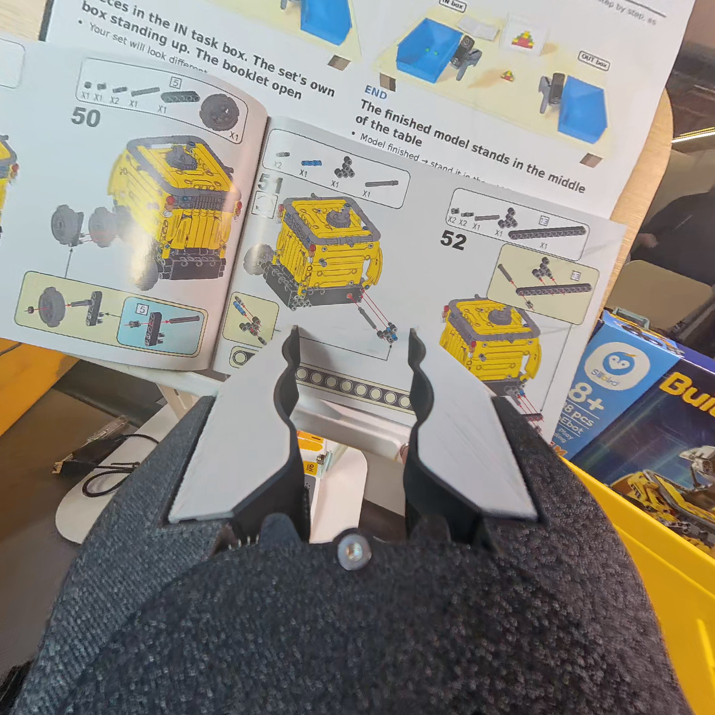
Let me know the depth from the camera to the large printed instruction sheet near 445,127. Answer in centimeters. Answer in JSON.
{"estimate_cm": 14.6}
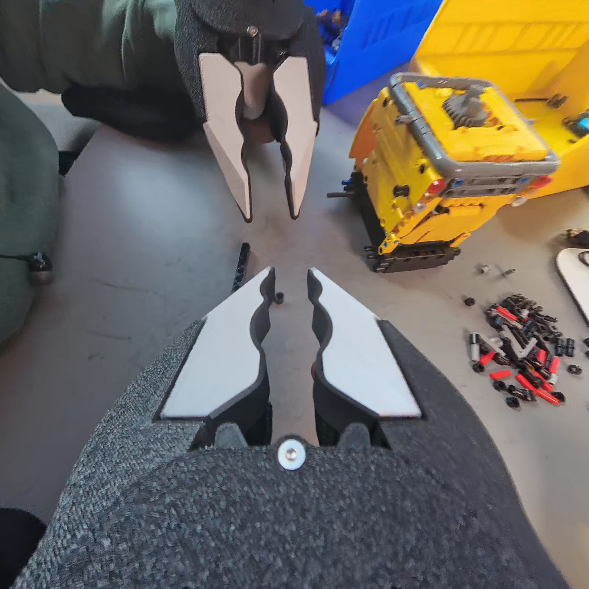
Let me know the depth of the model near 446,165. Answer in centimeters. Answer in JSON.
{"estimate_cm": 13.4}
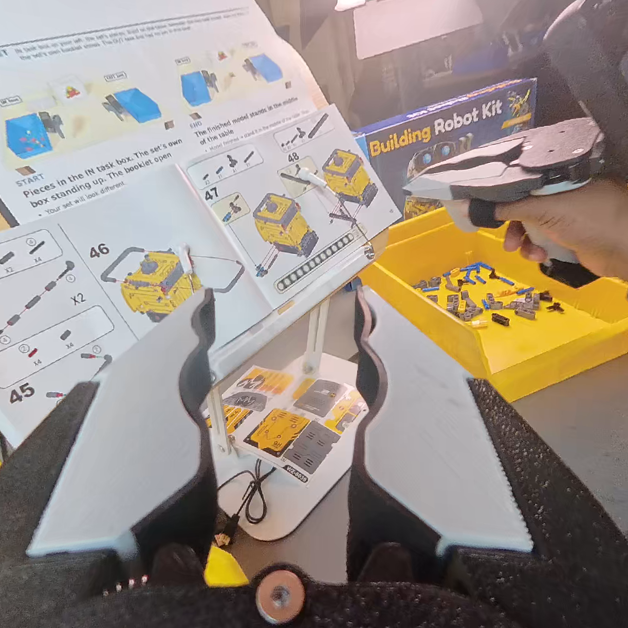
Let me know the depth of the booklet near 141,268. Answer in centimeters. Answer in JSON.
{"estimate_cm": 27.3}
